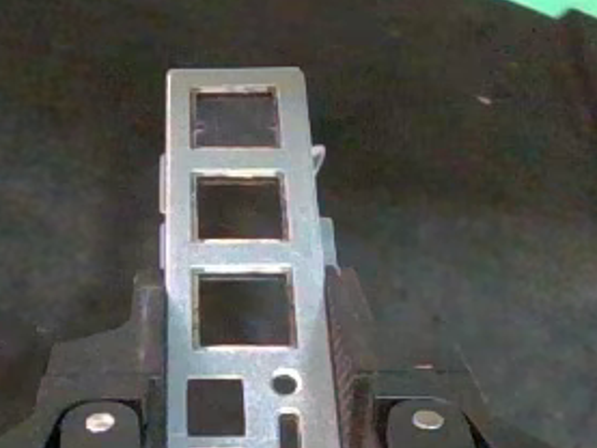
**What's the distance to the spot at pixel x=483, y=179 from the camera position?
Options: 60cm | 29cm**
29cm

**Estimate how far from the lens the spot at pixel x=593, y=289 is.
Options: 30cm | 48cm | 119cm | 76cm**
30cm

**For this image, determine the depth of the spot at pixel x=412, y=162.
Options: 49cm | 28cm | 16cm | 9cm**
28cm

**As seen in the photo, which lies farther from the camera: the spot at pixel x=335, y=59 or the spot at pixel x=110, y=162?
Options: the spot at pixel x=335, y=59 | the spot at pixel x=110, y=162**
the spot at pixel x=335, y=59

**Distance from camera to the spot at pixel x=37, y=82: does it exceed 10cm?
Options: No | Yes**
Yes

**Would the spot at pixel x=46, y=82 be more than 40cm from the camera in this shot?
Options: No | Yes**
No

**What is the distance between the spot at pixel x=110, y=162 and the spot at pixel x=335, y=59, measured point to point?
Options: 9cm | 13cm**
9cm

